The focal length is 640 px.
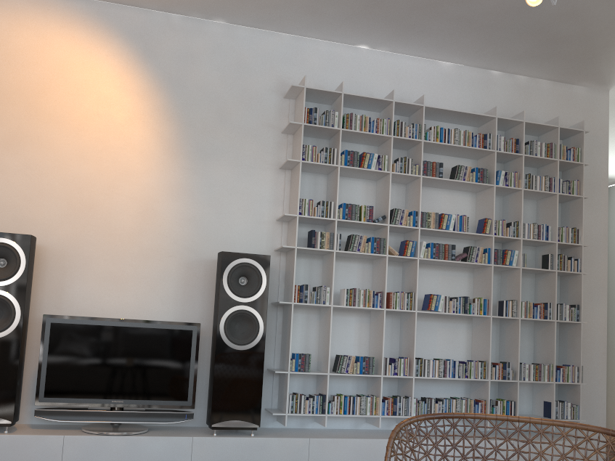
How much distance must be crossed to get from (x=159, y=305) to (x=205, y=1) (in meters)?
1.79

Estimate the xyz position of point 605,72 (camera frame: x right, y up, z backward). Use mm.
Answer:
(2044, 1075, -4478)

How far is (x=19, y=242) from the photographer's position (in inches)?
129

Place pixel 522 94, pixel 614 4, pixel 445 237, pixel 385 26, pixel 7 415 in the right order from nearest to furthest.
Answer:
pixel 7 415
pixel 614 4
pixel 385 26
pixel 445 237
pixel 522 94

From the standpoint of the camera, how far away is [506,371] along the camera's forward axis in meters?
4.03

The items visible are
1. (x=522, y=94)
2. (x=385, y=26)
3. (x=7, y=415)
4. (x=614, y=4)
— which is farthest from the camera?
(x=522, y=94)

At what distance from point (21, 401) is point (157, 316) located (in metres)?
0.86

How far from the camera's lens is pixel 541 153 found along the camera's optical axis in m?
4.32

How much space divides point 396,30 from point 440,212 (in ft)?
3.90

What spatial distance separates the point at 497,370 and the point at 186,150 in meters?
2.36

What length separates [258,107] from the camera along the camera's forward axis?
4.05 meters

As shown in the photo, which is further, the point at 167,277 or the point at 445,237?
the point at 445,237

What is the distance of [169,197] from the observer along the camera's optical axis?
151 inches

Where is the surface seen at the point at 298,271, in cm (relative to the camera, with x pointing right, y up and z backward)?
(-6, -25, -397)

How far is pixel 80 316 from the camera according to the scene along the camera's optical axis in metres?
3.60

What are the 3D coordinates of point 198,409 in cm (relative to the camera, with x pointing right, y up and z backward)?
(-64, -105, -370)

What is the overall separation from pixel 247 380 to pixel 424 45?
7.88 ft

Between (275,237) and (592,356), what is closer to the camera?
(275,237)

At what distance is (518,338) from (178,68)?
2703 millimetres

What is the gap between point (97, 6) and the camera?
3.87m

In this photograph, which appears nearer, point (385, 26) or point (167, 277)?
point (167, 277)

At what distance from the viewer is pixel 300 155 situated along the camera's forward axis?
3.84m

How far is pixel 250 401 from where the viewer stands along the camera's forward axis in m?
3.46
